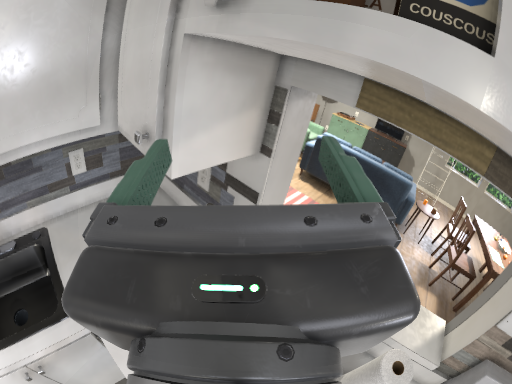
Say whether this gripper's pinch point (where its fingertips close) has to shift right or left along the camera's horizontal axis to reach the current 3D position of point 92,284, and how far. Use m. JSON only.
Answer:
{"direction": "left", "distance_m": 0.039}

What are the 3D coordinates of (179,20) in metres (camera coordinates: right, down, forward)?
(-0.138, -0.310, 0.314)

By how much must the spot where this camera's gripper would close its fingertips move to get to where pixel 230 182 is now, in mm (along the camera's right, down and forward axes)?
(-83, -2, 656)

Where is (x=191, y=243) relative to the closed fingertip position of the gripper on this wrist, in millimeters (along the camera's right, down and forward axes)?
(-11, 48, -95)

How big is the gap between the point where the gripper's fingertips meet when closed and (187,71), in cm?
30.8

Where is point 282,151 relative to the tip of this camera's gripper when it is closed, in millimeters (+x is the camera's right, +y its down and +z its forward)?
(91, -94, 535)

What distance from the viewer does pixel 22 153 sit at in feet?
1.32

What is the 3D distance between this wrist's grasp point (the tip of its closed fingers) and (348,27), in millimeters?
164

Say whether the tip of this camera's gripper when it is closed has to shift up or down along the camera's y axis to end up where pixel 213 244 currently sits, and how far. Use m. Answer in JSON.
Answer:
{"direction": "down", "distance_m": 0.048}

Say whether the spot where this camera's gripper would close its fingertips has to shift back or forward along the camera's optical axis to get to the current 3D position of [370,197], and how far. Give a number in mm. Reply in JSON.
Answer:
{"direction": "back", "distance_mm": 60}

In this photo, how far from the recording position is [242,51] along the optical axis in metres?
0.44

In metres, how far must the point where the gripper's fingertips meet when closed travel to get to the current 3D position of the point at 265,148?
0.52

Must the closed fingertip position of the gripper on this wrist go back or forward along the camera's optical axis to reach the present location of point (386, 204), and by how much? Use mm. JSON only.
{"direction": "back", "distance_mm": 66}

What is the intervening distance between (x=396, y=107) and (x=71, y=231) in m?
1.24

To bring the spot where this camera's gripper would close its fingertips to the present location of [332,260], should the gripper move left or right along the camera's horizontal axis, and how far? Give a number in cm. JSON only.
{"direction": "right", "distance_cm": 3.0}

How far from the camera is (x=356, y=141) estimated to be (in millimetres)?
5076

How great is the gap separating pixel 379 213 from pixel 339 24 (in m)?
0.21

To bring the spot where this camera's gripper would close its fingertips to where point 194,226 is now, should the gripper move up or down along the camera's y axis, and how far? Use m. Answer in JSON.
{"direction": "down", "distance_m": 0.043}

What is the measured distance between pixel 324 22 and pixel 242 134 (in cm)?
42.2

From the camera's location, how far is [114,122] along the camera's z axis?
0.62m
